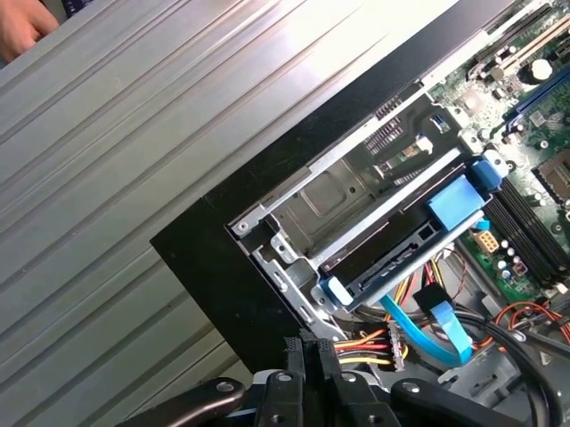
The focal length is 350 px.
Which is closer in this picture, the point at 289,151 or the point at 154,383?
the point at 289,151

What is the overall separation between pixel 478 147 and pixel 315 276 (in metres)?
0.116

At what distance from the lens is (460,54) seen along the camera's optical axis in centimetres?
18.7

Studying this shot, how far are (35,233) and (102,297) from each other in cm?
9.4

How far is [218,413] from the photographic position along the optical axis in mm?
95

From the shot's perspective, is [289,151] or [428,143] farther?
[428,143]

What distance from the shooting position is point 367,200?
0.348 meters

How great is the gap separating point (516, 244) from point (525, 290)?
46 mm

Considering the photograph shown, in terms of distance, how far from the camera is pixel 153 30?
355 mm

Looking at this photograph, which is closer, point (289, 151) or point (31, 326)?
point (289, 151)

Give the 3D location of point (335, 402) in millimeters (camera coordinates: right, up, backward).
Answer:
(15, -54, -103)

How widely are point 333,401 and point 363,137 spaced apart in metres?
0.129

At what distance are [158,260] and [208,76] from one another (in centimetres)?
19.2

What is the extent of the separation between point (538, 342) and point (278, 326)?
0.254m

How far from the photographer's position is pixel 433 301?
0.515ft

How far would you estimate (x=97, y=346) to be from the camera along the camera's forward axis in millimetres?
347

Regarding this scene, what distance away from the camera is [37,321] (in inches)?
13.66

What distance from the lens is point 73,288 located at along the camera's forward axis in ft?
1.142

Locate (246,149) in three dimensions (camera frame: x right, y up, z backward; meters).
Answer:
(-0.039, 0.070, -0.354)

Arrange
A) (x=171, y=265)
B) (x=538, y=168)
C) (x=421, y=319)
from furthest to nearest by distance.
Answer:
(x=538, y=168), (x=421, y=319), (x=171, y=265)

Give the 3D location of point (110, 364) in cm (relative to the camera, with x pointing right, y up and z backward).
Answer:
(-17.3, -14.5, -34.6)

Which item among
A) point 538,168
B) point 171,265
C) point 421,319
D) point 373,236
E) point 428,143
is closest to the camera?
point 171,265

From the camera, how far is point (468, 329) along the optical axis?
301 millimetres
